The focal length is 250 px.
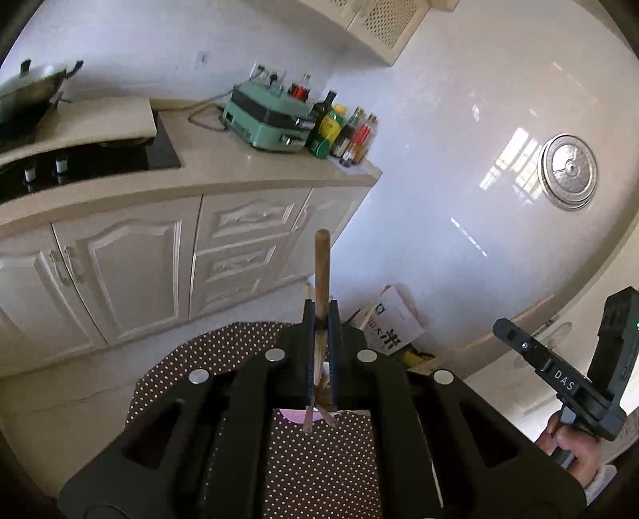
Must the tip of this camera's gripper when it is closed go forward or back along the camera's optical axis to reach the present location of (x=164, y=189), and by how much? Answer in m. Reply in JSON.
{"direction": "forward", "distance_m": 0.321}

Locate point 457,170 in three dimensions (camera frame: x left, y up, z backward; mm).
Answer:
(-559, 315, -854)

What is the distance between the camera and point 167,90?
0.667 metres

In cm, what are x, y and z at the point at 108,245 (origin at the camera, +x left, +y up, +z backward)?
(50.5, 0.6, -42.9)

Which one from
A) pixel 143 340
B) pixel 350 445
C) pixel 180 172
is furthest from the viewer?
pixel 143 340

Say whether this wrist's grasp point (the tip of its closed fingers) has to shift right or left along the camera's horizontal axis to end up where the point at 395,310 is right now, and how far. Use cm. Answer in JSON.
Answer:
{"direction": "right", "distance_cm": 32.0}

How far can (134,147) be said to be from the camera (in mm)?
476

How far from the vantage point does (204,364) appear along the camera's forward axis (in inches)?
13.06

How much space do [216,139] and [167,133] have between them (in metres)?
0.170

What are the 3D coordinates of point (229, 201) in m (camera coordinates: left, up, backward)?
(0.245, 0.128, -0.629)

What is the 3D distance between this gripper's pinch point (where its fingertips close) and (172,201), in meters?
0.521

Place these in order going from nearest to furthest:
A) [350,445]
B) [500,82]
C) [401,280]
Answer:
[350,445] → [500,82] → [401,280]

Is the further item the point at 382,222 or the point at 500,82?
the point at 382,222

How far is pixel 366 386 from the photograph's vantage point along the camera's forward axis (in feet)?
0.208

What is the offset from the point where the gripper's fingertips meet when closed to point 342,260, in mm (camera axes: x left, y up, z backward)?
(-123, -35, -1220)

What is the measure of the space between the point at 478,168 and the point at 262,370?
1.033m

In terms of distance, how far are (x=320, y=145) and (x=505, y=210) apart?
0.786 m

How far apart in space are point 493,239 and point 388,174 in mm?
551

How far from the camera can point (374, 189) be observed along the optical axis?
1.133 metres

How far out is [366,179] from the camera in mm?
1051

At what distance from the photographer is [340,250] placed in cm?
134.6

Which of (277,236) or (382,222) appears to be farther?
(382,222)

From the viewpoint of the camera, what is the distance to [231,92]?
2.840 ft

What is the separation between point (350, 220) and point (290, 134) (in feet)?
2.030

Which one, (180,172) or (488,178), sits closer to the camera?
(180,172)

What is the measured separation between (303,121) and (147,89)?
0.629 m

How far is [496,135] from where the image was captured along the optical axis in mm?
703
